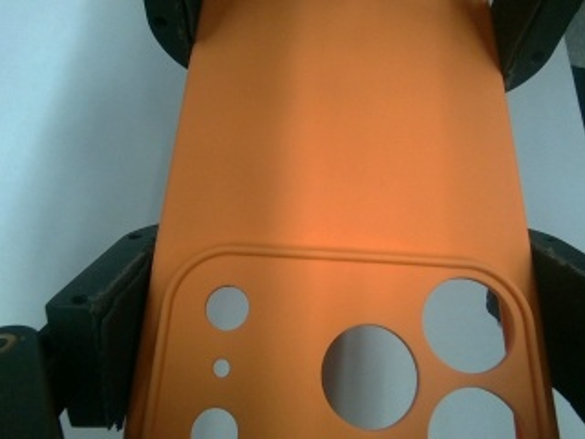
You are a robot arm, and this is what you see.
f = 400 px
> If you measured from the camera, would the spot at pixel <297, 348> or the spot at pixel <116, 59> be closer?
The spot at pixel <297, 348>
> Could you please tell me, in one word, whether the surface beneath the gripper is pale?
Yes
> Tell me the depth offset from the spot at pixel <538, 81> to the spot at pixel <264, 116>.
-11.2 centimeters
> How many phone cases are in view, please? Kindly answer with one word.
One
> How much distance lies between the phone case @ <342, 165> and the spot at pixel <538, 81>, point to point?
17.1 centimeters
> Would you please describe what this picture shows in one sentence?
An orange phone case with round camera cutouts is seen between the dark jaws of a gripper, above a pale surface.
